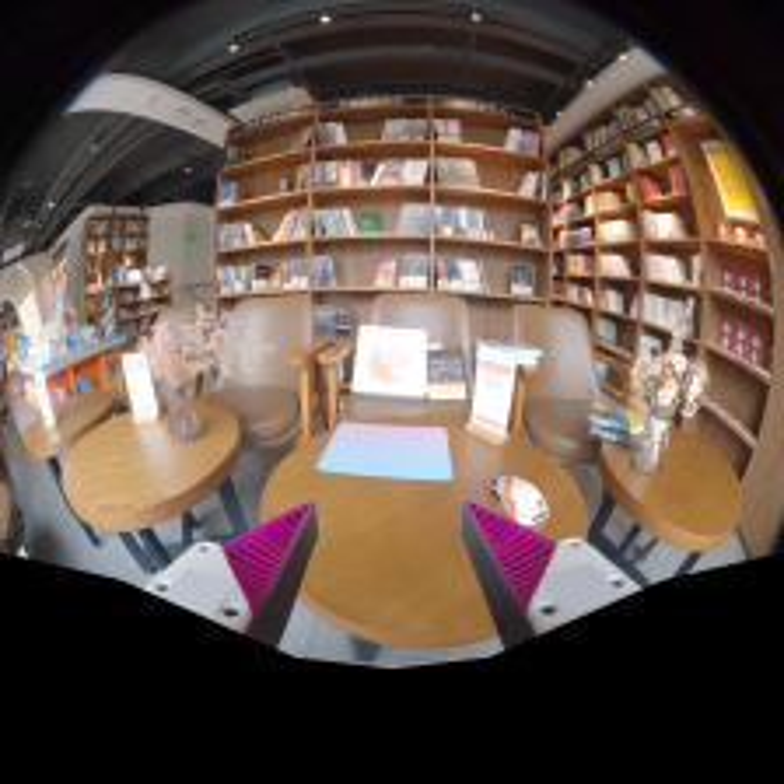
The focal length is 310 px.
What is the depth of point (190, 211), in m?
4.50
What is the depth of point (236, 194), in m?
1.77
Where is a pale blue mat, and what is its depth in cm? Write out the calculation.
Location: (386, 449)
Edge pixels: (328, 448), (450, 456)
Apparent size = sqrt((450 - 328)^2 + (456 - 448)^2) = 122 px
Real size: about 26.0 cm
Distance = focal length * real size / apparent size = 310 * 26.0 / 122 = 66.1 cm
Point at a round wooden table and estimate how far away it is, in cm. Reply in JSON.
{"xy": [351, 561], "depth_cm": 36.8}
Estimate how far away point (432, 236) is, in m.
1.86
